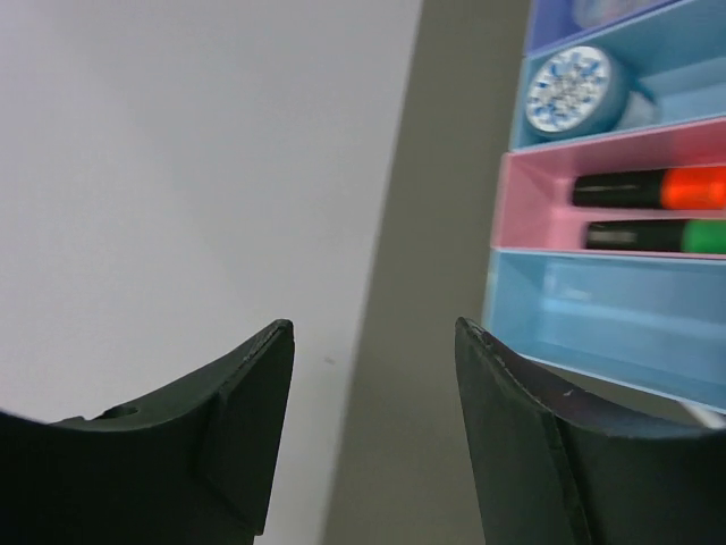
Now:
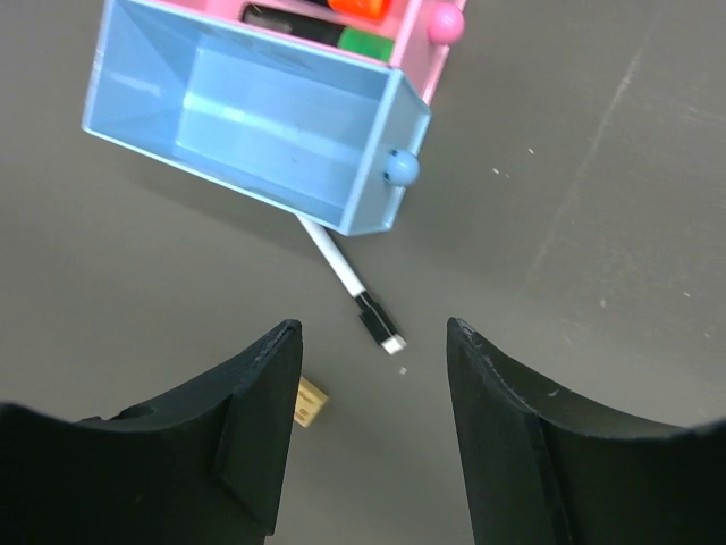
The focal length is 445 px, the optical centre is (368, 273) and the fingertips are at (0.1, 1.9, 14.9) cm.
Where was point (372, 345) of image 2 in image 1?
out of view
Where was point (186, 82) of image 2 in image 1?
[544, 292]
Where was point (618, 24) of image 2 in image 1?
out of view
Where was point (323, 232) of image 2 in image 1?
[717, 417]
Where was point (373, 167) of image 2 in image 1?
out of view
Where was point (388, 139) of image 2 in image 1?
out of view
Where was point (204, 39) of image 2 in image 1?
[555, 259]
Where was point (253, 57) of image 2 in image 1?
[601, 263]
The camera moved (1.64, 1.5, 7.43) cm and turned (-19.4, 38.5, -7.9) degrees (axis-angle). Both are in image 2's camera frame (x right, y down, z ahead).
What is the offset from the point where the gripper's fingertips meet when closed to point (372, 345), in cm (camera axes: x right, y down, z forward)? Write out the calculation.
Match in image 1: out of view, so can't triangulate
Estimated depth ≈ 27.7 cm
Right of the camera = (x - centre x) × depth / focal length = (372 - 368) × 27.7 / 445 = 0.2 cm
Down from the camera = (y - centre y) × depth / focal length = (345 - 273) × 27.7 / 445 = 4.5 cm
Offset = (right, down, depth) - fingertips = (0.2, 4.5, 27.7) - (0.1, 1.9, 14.9) = (0.1, 2.6, 12.8) cm
Between the fingers? no
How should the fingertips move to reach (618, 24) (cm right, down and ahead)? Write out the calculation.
Match in image 1: out of view, so can't triangulate
Estimated depth ≈ 22.9 cm
Right of the camera ≈ 13.1 cm
Down from the camera ≈ -13.0 cm
Offset = (right, down, depth) - fingertips = (13.1, -13.0, 22.9) - (0.1, 1.9, 14.9) = (13.0, -14.9, 8.0) cm
Between the fingers? no
